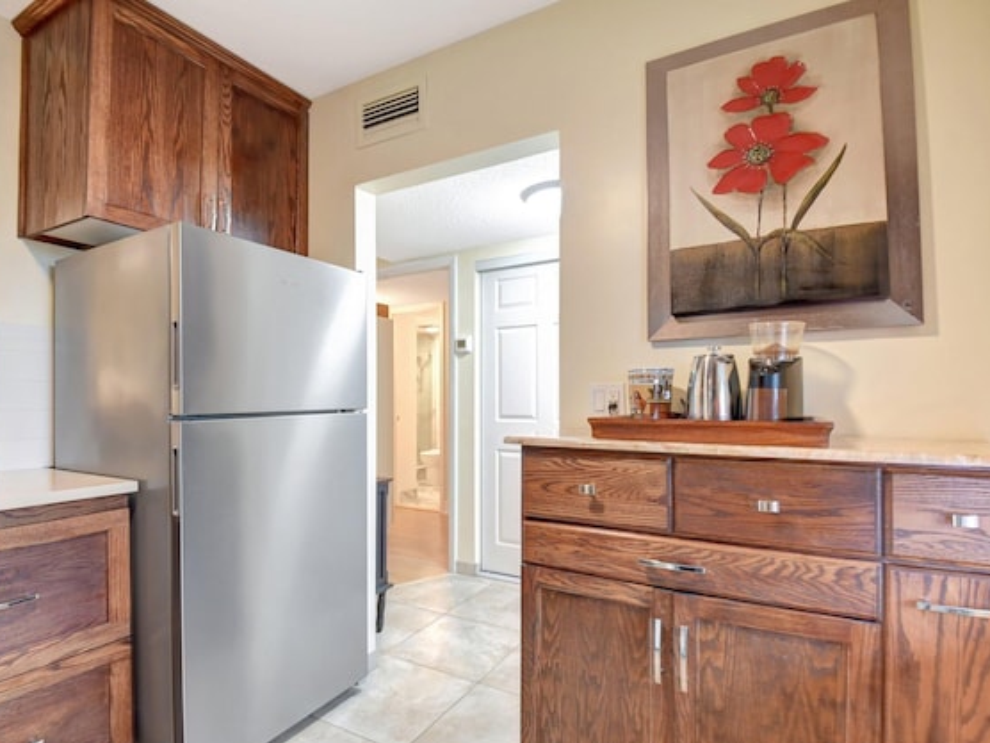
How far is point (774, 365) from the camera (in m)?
1.205
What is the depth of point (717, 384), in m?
1.275
